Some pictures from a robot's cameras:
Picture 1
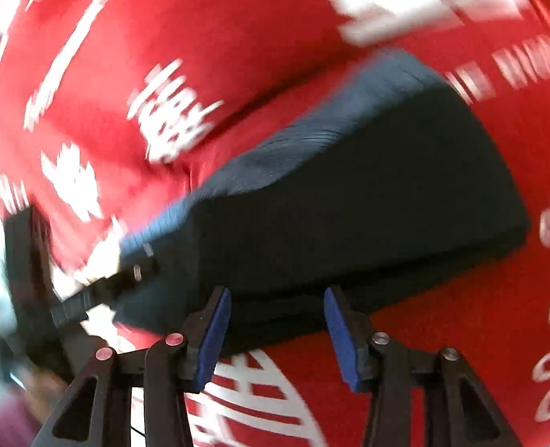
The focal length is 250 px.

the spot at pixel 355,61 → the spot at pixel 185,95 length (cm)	22.2
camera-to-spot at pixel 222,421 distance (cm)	19.8
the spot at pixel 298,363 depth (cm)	17.0
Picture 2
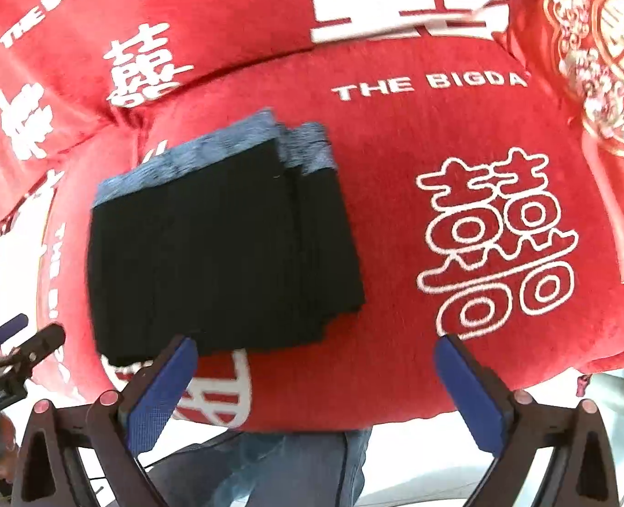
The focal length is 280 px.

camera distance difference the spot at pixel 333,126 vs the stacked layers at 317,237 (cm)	8.2
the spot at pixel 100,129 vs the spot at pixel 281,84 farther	spot at pixel 100,129
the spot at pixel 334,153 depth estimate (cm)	27.6
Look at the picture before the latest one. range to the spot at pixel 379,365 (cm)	6.6
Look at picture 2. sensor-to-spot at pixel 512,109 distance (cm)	24.0
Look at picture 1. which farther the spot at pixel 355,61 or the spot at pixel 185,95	spot at pixel 185,95
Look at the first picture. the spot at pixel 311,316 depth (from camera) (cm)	17.0
